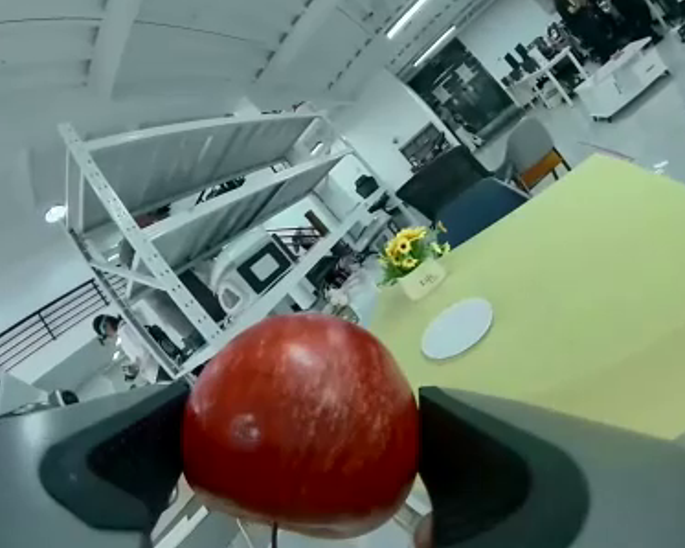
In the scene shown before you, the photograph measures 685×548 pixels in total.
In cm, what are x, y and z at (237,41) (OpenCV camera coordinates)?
(-91.4, -219.3, 199.6)

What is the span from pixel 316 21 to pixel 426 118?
11.184ft

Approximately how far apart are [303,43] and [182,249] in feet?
9.052

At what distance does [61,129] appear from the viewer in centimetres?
62.0

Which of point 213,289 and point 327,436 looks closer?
point 327,436

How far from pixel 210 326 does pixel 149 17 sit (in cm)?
208.8

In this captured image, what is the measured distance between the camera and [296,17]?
222.5 cm

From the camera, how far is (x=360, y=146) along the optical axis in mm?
5600

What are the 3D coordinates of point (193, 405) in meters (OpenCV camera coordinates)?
(-0.039, 0.037, 0.066)

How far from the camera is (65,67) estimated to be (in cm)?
96.5

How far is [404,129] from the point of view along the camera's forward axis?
5.224 m

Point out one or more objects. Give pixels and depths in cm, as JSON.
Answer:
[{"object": "plate", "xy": [454, 331], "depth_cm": 52.7}, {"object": "apple", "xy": [300, 416], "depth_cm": 6.1}]

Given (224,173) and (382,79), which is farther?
(382,79)

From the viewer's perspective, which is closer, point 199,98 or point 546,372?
point 546,372

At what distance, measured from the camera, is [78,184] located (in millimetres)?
792

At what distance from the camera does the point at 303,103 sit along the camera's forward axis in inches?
83.63

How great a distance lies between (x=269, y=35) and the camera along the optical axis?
87.20 inches

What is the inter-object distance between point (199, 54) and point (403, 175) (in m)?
4.556
